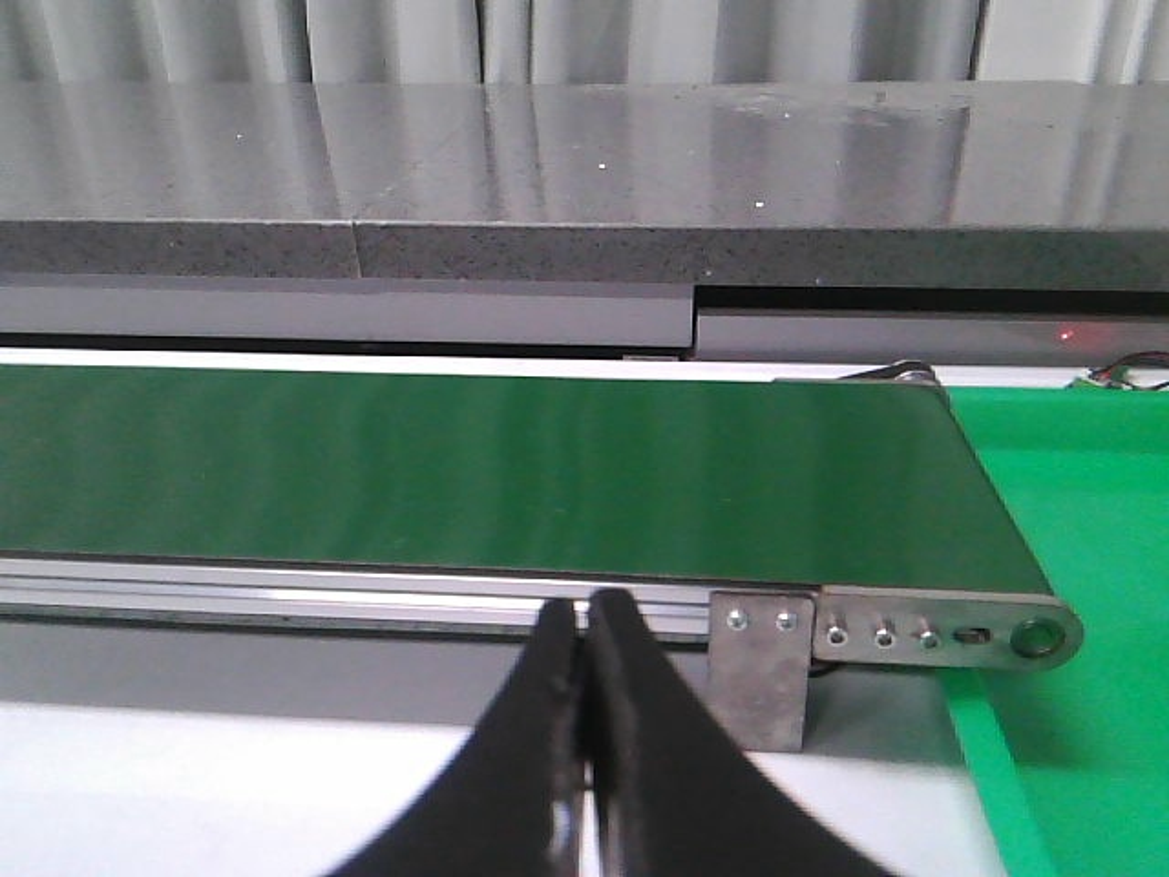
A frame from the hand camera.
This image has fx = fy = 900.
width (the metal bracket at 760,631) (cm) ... 3
